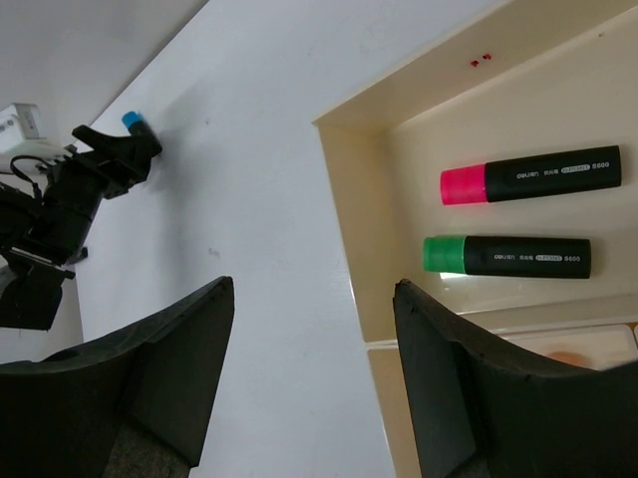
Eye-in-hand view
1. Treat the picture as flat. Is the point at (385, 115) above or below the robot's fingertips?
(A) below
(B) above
B
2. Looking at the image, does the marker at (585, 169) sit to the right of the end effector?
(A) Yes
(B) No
A
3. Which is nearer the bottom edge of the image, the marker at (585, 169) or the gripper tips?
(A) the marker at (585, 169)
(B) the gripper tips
B
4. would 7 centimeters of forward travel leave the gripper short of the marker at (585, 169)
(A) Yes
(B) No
A
